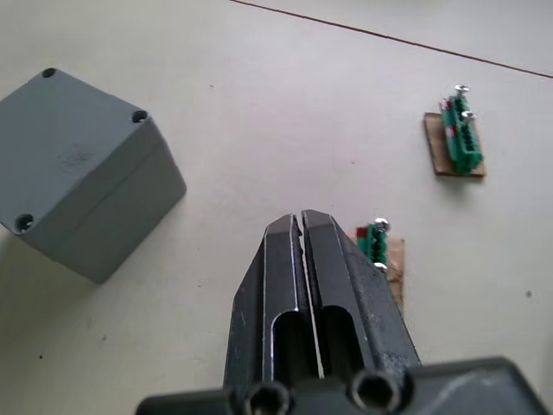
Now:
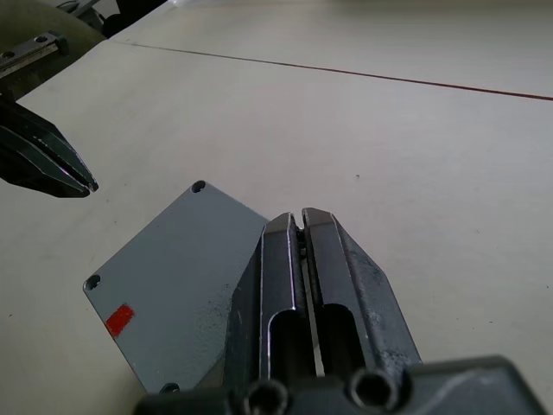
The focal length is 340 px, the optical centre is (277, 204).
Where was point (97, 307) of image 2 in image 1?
out of view
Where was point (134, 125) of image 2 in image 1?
out of view
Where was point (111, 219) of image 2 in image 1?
out of view
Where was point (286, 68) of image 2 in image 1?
out of view
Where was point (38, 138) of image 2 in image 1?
out of view
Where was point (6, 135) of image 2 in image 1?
out of view
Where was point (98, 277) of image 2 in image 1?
out of view
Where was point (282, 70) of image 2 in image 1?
out of view
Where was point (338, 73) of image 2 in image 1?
out of view
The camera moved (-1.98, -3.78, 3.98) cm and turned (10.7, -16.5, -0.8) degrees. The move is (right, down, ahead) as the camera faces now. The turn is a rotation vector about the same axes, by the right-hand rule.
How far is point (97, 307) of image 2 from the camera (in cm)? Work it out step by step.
Match in image 1: out of view, so can't triangulate
Depth ≈ 12.6 cm
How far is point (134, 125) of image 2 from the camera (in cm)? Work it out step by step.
Match in image 1: out of view, so can't triangulate
Depth ≈ 32.9 cm
